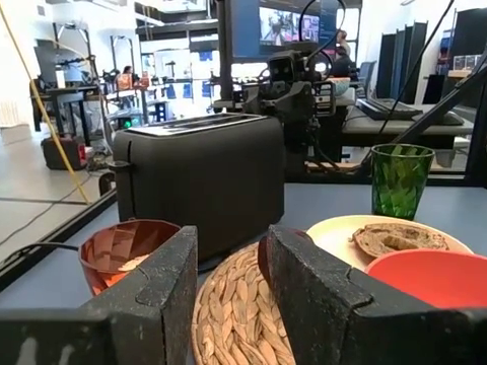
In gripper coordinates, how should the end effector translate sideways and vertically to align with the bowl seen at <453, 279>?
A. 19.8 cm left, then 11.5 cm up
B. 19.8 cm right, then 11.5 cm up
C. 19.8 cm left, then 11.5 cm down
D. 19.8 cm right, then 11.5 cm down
D. 19.8 cm right, then 11.5 cm down

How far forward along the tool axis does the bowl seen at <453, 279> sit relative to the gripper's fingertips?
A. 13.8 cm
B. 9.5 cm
A. 13.8 cm

